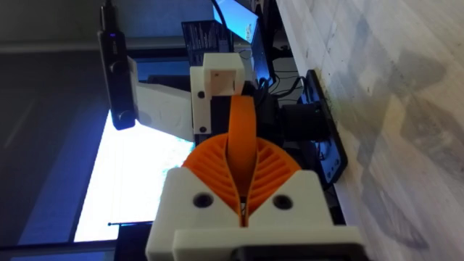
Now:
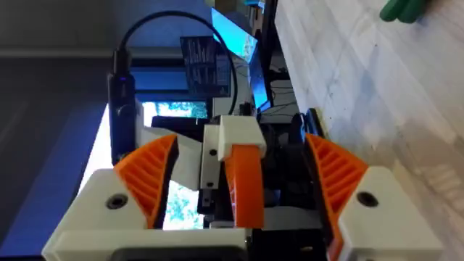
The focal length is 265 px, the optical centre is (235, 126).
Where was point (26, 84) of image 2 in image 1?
[33, 78]
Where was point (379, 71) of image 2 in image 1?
[374, 10]
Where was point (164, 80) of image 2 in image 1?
[168, 70]
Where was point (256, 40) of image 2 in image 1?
[256, 17]
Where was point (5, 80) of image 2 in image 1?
[12, 75]
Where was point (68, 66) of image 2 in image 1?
[73, 59]
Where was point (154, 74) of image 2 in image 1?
[157, 64]
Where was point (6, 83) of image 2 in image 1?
[14, 77]
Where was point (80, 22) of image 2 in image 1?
[82, 14]
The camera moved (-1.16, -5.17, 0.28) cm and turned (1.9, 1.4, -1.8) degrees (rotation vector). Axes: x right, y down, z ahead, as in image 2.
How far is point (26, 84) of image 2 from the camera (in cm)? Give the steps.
Match in image 1: (33, 78)
Lens distortion: small
Without the rotation = (33, 78) rotated by (-1.9, -1.4, 1.8) degrees = (25, 80)
Shift in y = 80 - 84 = -4 px, too small to triangulate
Estimated depth ≈ 328.9 cm
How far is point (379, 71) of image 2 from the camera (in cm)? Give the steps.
Match in image 1: (374, 10)
Lens distortion: small
Without the rotation = (374, 10) rotated by (-1.9, -1.4, 1.8) degrees = (367, 26)
Shift in y = 26 - 71 = -45 px
Pixels from centre = 26 - 126 = -100 px
Depth = (focal length * move down - pixels from centre * move ahead) / shift = (265 * (-5.17) - (-100) * 0.28) / (-45) = (-1370.05 - (-28)) / (-45) = -1342.05 / (-45) = 29.8 cm
